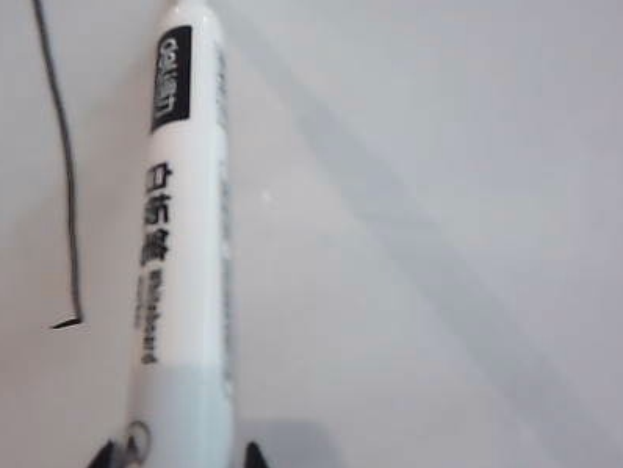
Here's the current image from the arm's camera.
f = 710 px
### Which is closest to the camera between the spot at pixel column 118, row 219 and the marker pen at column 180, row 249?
the marker pen at column 180, row 249

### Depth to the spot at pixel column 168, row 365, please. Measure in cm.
10 centimetres

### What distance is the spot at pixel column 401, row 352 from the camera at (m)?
0.20 metres

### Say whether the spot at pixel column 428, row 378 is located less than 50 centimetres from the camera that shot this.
yes

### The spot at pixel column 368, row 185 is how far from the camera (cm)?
18 centimetres

